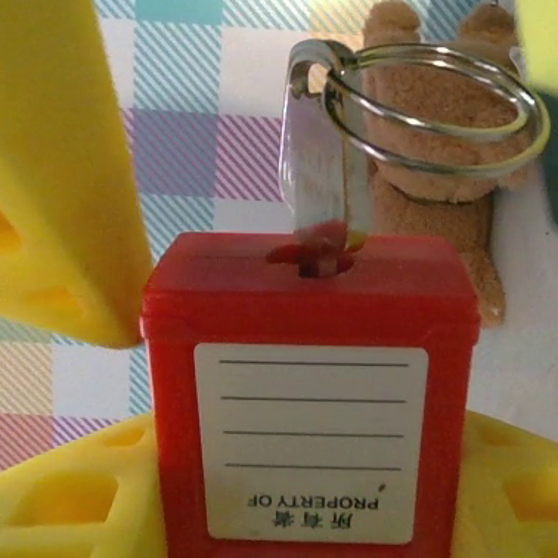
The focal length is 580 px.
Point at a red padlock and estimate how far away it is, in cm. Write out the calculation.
Location: (310, 313)
Edges: (154, 405), (465, 405)
Apparent size = 465 − 154 = 311 px
True size ≈ 3.6 cm
Distance from the camera = focal length × true size / apparent size = 580 × 3.6 / 311 = 6.7 cm
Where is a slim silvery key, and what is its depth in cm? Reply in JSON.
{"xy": [315, 173], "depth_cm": 7.3}
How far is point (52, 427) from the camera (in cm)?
65.9
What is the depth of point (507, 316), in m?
0.44
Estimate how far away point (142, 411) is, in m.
0.66
